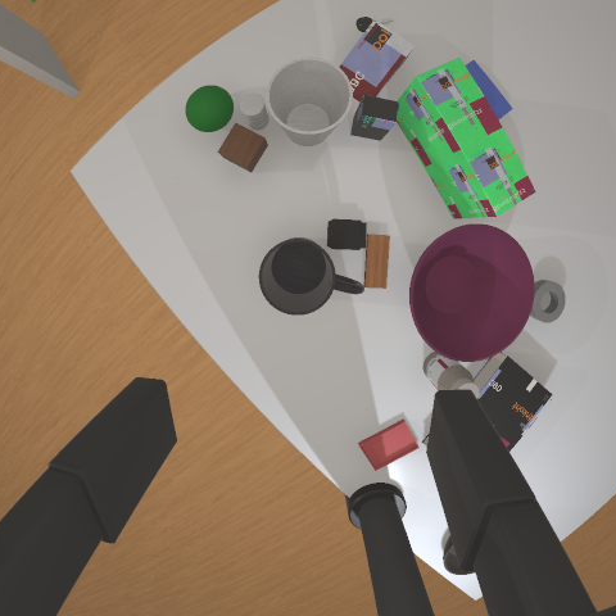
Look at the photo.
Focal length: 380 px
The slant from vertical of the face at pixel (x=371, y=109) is 89°.
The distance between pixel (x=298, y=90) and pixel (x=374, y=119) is 4 in.
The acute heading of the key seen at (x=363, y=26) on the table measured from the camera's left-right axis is 18°.
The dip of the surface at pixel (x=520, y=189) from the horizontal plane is 0°.
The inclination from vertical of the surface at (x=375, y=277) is 90°.
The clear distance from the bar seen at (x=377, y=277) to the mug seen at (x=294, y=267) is 1 in.
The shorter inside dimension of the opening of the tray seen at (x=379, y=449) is 2 in.
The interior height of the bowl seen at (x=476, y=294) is 3 in.
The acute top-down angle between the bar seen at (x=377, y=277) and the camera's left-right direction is 88°.
